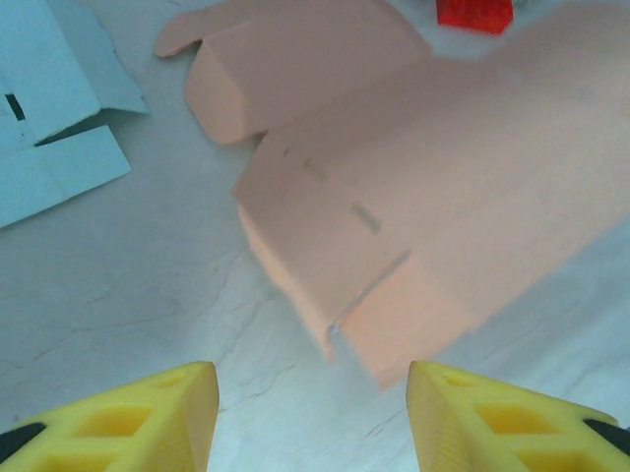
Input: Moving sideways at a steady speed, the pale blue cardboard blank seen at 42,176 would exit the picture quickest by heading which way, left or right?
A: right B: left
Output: B: left
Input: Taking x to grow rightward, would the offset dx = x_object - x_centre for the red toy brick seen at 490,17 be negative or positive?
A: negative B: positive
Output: B: positive
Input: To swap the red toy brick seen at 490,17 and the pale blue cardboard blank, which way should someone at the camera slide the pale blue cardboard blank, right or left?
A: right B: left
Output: A: right
